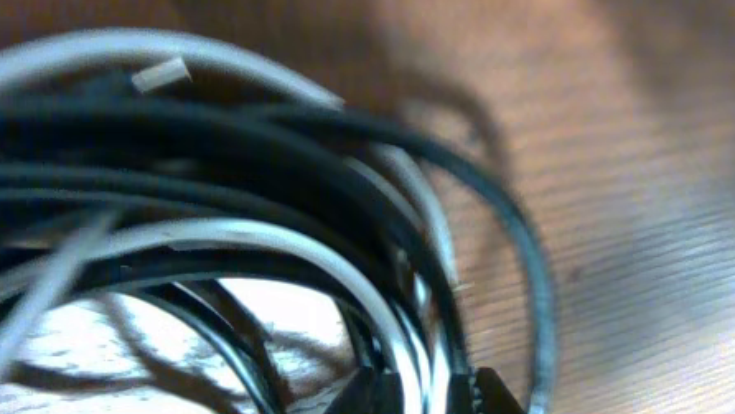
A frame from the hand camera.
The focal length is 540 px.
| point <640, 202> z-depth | 12.3 cm |
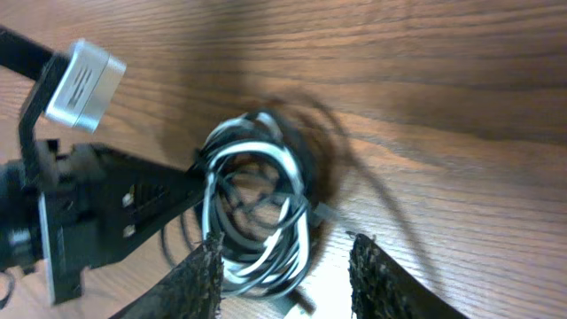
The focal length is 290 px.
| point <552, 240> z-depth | 13.5 cm |
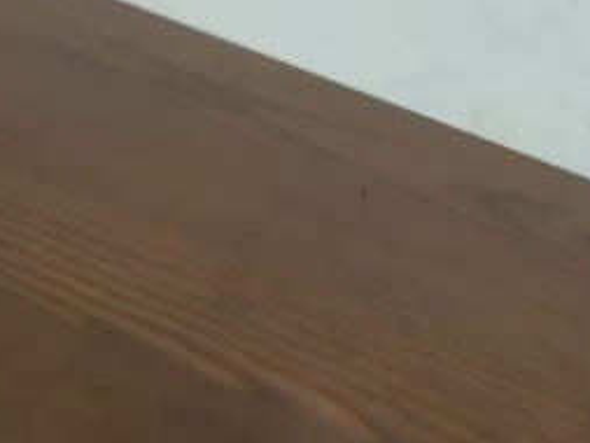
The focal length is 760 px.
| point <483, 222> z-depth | 49.4 cm |
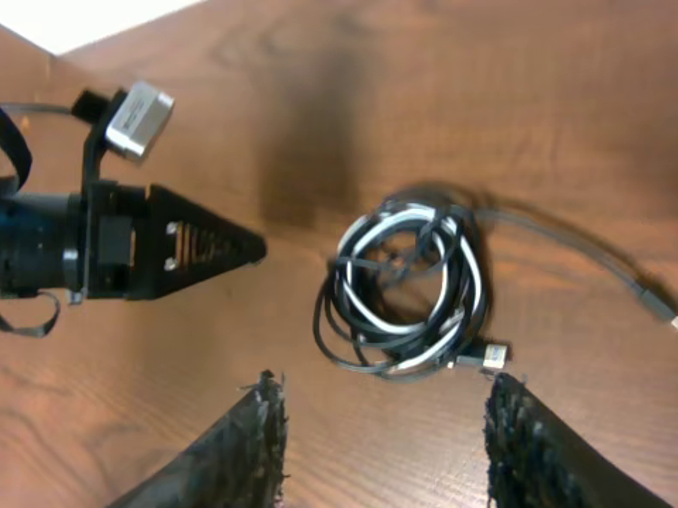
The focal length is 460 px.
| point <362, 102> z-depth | 40.5 cm |
